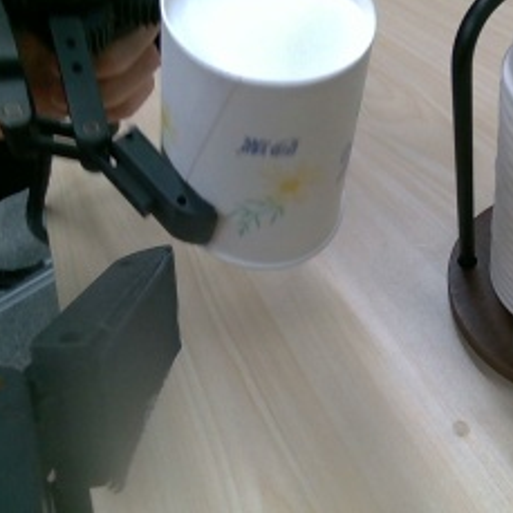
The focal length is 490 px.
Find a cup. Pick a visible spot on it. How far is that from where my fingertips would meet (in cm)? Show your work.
Where the fingertips would meet: at (344, 272), depth ≈ 11.2 cm
Cup: at (269, 36), depth ≈ 11.6 cm
Forward = object depth - fingertip depth = 11.6 - 11.2 = 0.4 cm
Right of the fingertips ≈ -1.7 cm
Down from the fingertips ≈ -5.6 cm
Straight-line distance = sqrt(forward^2 + right^2 + down^2) = sqrt(0.4^2 + (-1.7)^2 + (-5.6)^2) = 5.9 cm
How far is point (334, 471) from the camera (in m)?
0.19
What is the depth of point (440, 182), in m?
0.27
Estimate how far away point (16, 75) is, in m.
0.15
